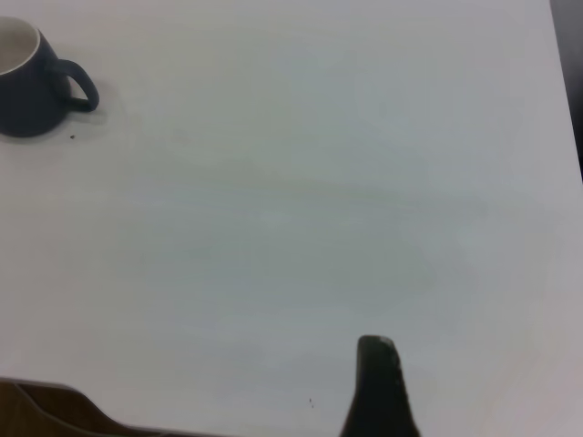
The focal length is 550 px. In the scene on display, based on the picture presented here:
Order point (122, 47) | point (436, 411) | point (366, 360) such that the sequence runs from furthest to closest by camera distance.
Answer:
point (122, 47) → point (436, 411) → point (366, 360)

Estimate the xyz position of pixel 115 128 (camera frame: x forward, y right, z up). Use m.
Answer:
(0.567, -0.174, 0.096)

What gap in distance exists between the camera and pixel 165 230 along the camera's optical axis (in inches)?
20.20

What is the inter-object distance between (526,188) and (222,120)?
1.024 feet

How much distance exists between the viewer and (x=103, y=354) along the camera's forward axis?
1.500ft

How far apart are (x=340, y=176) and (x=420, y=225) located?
3.59 inches

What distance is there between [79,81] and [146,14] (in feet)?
0.544

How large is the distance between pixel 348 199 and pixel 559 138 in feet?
0.774

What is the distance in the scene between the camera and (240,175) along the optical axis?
546 millimetres

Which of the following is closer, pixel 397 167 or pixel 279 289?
pixel 279 289

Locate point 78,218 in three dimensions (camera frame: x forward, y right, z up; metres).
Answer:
(0.517, -0.192, 0.005)

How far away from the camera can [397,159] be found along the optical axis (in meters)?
0.560

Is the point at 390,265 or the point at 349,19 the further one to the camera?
the point at 349,19

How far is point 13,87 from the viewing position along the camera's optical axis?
1.608 ft

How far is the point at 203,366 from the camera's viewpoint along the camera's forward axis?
17.91 inches

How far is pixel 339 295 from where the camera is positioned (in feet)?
1.601

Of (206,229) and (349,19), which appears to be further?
(349,19)

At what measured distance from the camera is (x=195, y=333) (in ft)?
1.535

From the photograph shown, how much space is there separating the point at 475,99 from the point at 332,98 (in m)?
0.154

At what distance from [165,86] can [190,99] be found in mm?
34

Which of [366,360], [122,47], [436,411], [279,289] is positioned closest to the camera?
[366,360]

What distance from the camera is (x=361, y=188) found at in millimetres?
542

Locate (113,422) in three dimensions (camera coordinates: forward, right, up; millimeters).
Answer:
(433, -134, -155)
